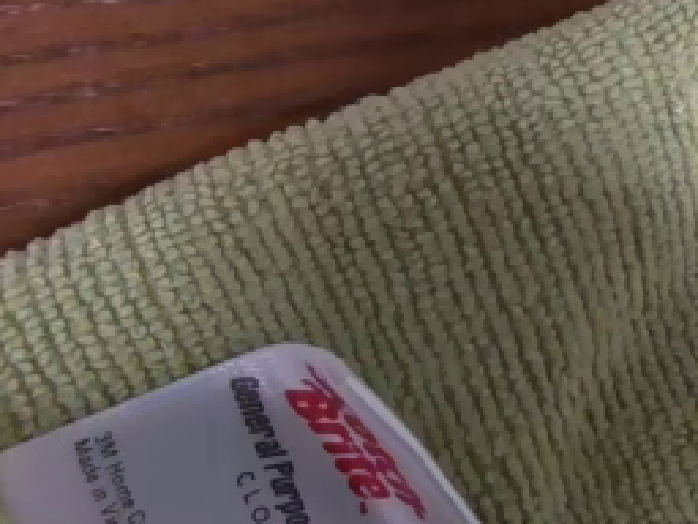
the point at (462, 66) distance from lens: 10.2 centimeters.
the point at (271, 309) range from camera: 9.5 centimeters.
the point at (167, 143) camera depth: 10.7 centimeters.
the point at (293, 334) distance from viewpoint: 9.5 centimeters.
